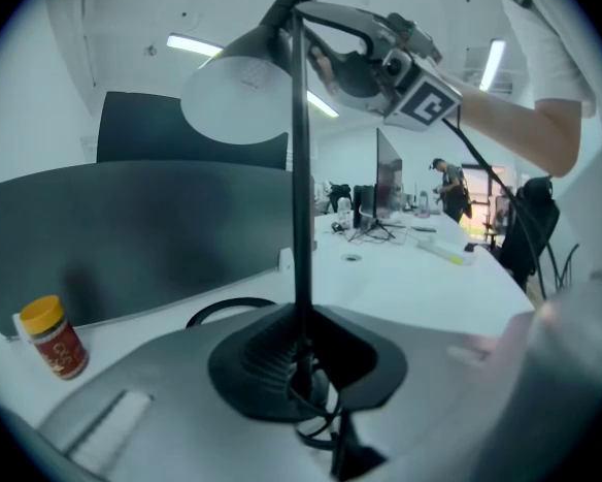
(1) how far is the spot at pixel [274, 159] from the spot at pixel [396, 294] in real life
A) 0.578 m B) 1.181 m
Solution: A)
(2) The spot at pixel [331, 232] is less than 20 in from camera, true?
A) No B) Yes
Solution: A)
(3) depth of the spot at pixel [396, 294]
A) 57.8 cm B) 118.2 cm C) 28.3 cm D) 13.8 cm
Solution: C)
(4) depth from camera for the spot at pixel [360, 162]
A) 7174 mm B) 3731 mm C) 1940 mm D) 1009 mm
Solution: B)
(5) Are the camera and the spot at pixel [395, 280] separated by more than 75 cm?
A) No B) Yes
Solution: A)
